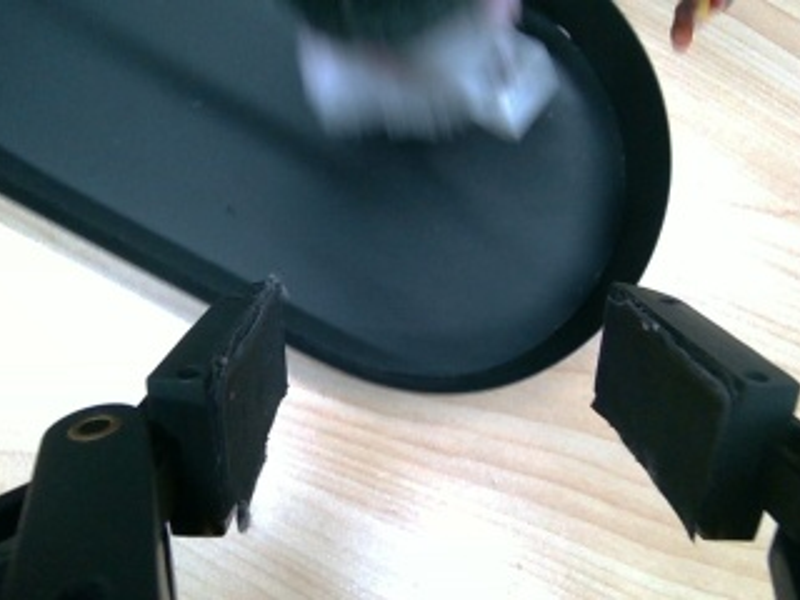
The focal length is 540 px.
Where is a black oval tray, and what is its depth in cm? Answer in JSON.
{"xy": [118, 108], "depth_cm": 19.4}
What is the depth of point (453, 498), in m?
0.21
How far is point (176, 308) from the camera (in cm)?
19.9
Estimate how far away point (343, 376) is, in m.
0.20
